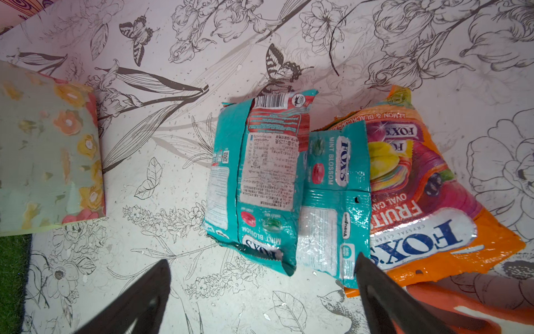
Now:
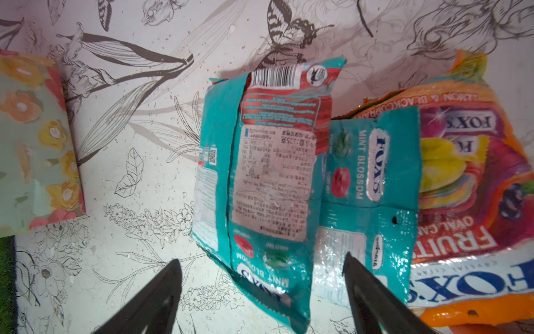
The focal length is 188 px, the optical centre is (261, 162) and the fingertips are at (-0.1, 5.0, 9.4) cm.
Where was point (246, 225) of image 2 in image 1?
[250, 202]
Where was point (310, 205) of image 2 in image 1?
[295, 186]
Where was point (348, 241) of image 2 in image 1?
[324, 215]
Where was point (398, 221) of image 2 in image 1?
[359, 200]
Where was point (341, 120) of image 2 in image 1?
[318, 131]
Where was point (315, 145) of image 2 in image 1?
[298, 145]
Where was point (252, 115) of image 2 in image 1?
[255, 126]
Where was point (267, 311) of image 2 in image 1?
[265, 261]
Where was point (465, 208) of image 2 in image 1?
[400, 188]
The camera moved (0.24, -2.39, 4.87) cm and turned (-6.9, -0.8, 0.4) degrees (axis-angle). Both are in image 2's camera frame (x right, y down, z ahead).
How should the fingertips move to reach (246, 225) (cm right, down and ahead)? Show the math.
In image 1: (250, 202)
Lens distortion: small
Corrected for the turn = (250, 202) rotated by (6.9, 0.8, -0.4) degrees = (253, 179)
Shift in y = 179 - 225 = -46 px
Pixels from centre = 179 - 162 = 17 px
Depth = (focal length * move down - pixels from centre * move ahead) / shift = (188 * (-2.39) - 17 * 4.87) / (-46) = (-449.32 - 82.79) / (-46) = -532.11 / (-46) = 11.6 cm
Right of the camera ~ -0.9 cm
Down from the camera ~ 3.7 cm
From the fingertips = (right, down, depth) - fingertips = (-0.9, 3.7, 11.6) - (-0.1, 5.0, 9.4) = (-0.8, -1.3, 2.2) cm
Is that point where the fingertips would close? no
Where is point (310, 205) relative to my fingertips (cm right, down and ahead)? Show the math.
In image 1: (295, 186)
Lens distortion: small
Corrected for the turn = (295, 186) rotated by (6.9, 0.8, -0.4) degrees = (298, 163)
Shift in y = 163 - 205 = -42 px
Pixels from centre = 163 - 162 = 1 px
Depth = (focal length * move down - pixels from centre * move ahead) / shift = (188 * (-2.39) - 1 * 4.87) / (-42) = (-449.32 - 4.87) / (-42) = -454.19 / (-42) = 10.8 cm
Right of the camera ~ 2.8 cm
Down from the camera ~ 2.3 cm
From the fingertips = (right, down, depth) - fingertips = (2.8, 2.3, 10.8) - (-0.1, 5.0, 9.4) = (2.9, -2.7, 1.4) cm
Is that point where the fingertips would close? no
